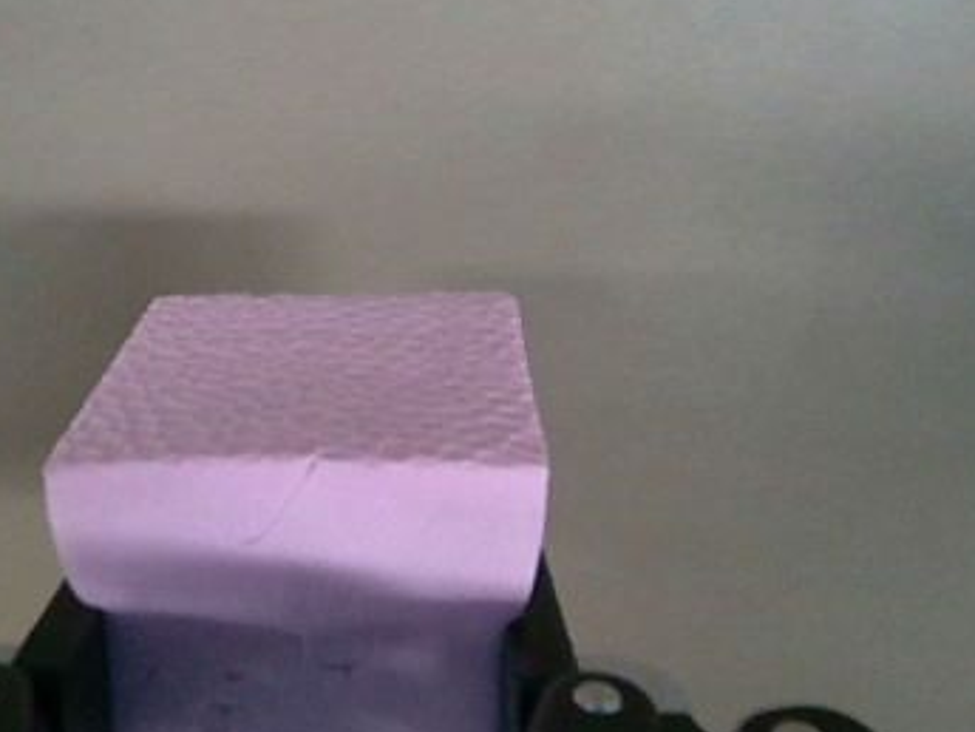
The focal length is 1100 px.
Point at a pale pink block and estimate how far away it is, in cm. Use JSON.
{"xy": [296, 486], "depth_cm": 12.6}
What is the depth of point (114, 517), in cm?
12.8
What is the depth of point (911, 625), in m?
0.310
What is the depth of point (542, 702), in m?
0.117
